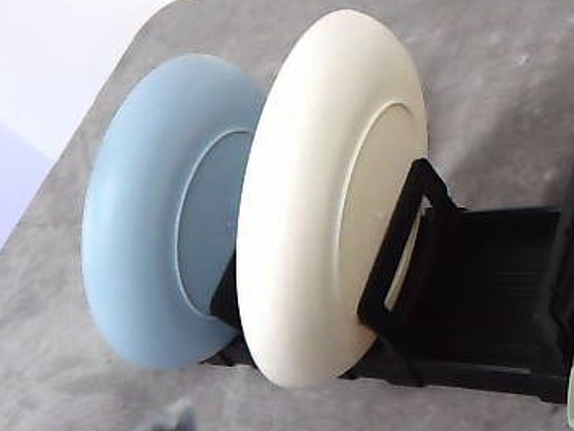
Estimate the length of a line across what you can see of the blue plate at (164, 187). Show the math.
Real size ≈ 18.1 cm
Edge pixels: (148, 367), (185, 56)
Size in the image = √((185 - 148)² + (367 - 56)²) = 313 px
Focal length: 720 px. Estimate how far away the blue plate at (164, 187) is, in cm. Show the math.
Distance = focal length × real size / size in the image = 720 × 18.1 / 313 = 41.6 cm
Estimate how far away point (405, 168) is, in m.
0.405
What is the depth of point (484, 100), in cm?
53.1
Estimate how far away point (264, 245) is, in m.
0.297
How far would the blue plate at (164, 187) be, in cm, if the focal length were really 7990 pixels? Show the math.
Distance = focal length × real size / size in the image = 7990 × 18.1 / 313 = 462.0 cm
